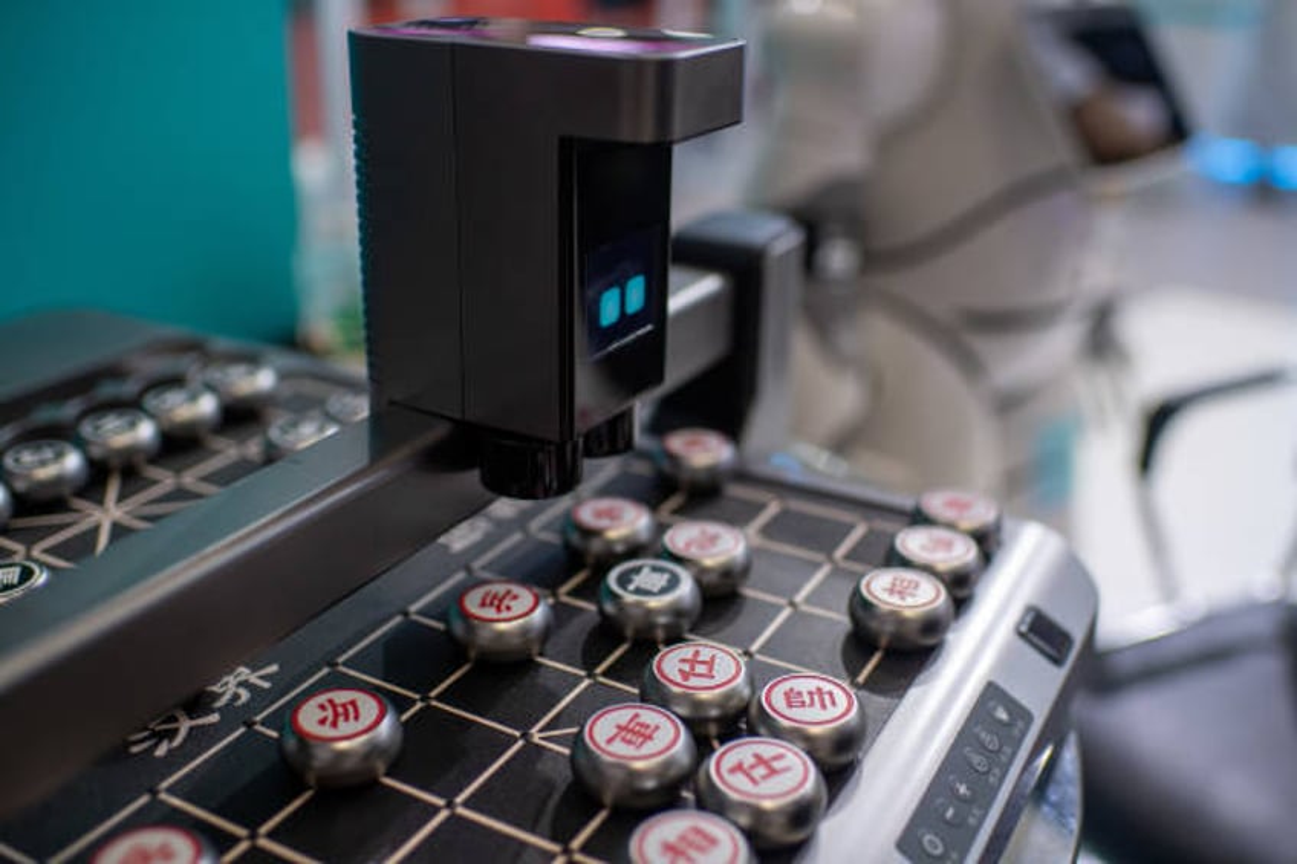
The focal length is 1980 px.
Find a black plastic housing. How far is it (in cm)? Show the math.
Location: (525, 220)
Endpoints: (493, 487), (548, 28)
Apparent size = sqrt((548 - 493)^2 + (487 - 28)^2) = 462 px
Physical size: about 12.0 cm
Distance from the camera = focal length * physical size / apparent size = 1980 * 12.0 / 462 = 51.4 cm
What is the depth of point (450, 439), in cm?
54.5
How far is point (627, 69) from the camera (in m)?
0.48
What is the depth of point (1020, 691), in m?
0.55
